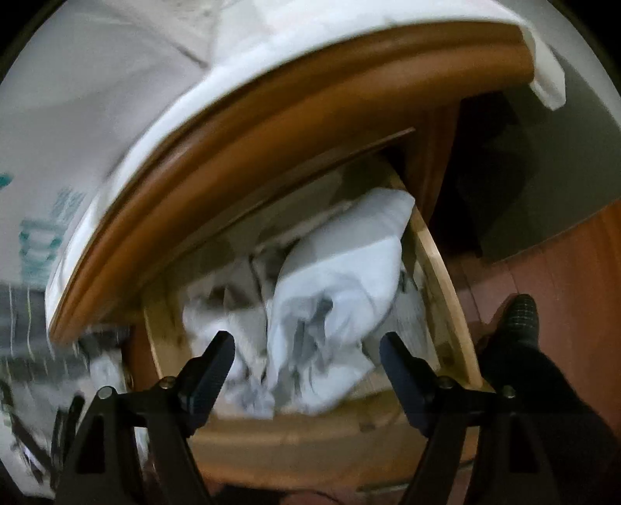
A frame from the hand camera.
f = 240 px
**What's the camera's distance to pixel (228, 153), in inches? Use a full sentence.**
Measured from the camera, pixel (228, 153) is 2.9in away.

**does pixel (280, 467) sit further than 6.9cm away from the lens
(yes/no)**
yes

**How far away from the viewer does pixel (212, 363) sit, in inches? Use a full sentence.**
The distance between the lens and pixel (212, 363) is 3.4in.

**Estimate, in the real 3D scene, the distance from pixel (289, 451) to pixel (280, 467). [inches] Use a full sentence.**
The Euclidean distance from pixel (289, 451) to pixel (280, 467) measures 0.8in.

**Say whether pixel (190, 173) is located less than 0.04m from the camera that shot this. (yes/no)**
no

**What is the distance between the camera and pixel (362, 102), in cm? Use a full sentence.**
From the lens, pixel (362, 102) is about 6.2cm away.

